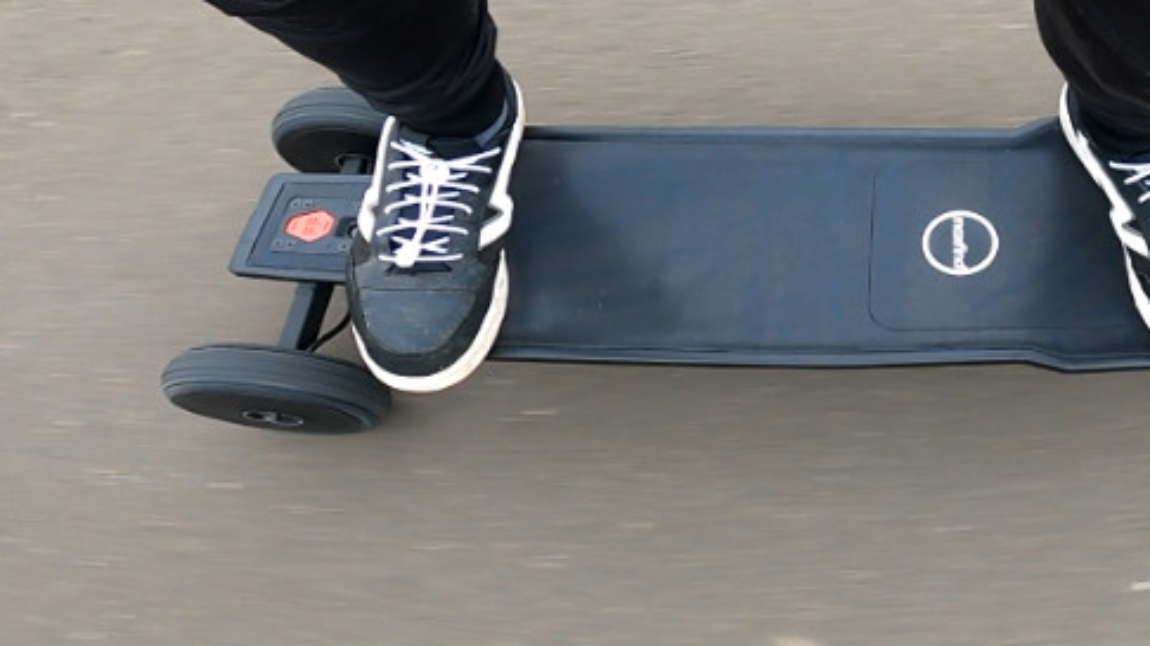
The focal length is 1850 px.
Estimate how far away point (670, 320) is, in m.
1.378
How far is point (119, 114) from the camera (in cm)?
157.6
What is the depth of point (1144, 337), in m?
1.356
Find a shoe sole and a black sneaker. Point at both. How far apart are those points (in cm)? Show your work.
Shoe sole: pixel (1129, 270), depth: about 137.5 cm
Black sneaker: pixel (434, 252), depth: about 136.0 cm
Offset across the image: about 51.4 cm
Depth offset = 137.5 - 136.0 = 1.5 cm
Distance = sqrt(offset across the image^2 + depth offset^2) = sqrt(51.4^2 + 1.5^2) = 51.4 cm
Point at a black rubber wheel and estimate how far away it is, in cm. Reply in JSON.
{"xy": [275, 389], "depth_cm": 132.1}
